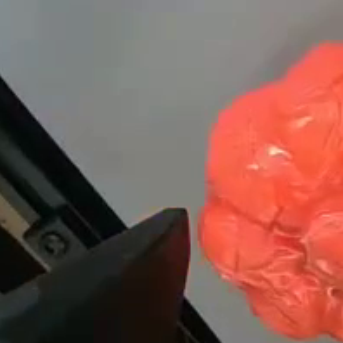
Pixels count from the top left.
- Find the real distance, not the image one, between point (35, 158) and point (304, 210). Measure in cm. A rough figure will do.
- 10 centimeters.
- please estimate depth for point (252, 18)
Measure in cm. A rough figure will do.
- 15 centimeters.
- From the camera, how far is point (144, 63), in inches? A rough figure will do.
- 7 inches.
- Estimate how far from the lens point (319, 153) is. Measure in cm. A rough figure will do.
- 11 centimeters.
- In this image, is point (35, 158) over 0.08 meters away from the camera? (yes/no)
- Yes.
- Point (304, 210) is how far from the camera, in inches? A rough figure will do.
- 5 inches.
